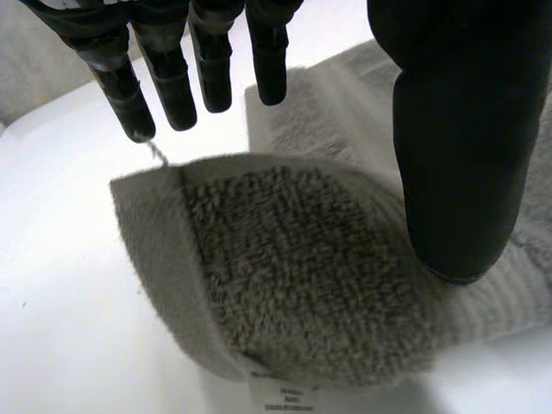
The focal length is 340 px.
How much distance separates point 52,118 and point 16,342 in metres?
0.41

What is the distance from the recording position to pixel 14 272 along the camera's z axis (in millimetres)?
320

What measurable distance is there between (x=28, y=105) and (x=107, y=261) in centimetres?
51.4

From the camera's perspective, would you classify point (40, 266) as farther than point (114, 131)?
No

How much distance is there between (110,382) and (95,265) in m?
0.11

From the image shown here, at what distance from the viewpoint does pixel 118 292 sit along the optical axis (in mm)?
287

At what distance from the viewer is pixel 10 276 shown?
1.045ft

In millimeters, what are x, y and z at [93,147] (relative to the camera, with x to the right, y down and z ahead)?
(-237, -80, 435)

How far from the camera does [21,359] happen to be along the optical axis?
0.868 feet

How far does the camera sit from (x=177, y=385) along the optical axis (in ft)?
0.76

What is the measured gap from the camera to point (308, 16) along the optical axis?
1.817ft

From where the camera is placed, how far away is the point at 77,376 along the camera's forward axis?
249mm

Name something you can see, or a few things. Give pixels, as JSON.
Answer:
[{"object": "small white label", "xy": [280, 399]}, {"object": "towel", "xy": [293, 260]}]

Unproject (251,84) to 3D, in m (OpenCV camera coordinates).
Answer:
(-0.034, -0.170, 0.457)

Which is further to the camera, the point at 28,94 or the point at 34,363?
the point at 28,94

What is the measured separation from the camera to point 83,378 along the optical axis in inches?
9.74

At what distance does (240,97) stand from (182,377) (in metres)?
0.33

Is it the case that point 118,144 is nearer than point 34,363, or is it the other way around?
point 34,363
